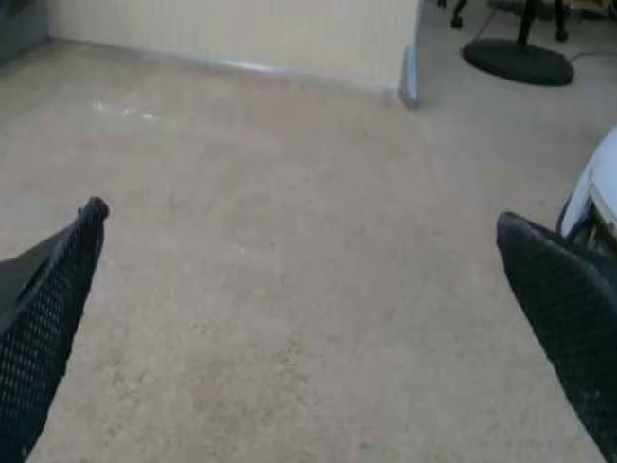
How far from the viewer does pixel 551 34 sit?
2.312m

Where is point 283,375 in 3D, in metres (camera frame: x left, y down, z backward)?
(0.031, 0.127, -0.539)

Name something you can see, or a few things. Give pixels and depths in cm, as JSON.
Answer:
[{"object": "floor", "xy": [268, 275], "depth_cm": 68.5}]

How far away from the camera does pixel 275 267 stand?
0.699m

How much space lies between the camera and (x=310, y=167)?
97.3 centimetres

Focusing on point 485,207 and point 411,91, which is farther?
point 411,91

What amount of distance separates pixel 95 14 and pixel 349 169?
3.181 feet

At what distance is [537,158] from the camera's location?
1.148 meters

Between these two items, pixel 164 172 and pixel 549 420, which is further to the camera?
pixel 164 172

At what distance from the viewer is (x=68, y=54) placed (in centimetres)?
137.2

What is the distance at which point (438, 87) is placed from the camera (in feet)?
4.920

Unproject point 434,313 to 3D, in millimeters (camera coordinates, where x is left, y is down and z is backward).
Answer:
(-174, 87, -663)

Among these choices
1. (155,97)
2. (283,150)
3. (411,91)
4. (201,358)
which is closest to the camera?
(201,358)

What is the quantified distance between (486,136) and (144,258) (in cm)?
90.8

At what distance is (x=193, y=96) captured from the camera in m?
1.204

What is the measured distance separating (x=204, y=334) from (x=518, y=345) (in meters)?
0.415

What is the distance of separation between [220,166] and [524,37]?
1401mm

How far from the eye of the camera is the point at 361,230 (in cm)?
80.8
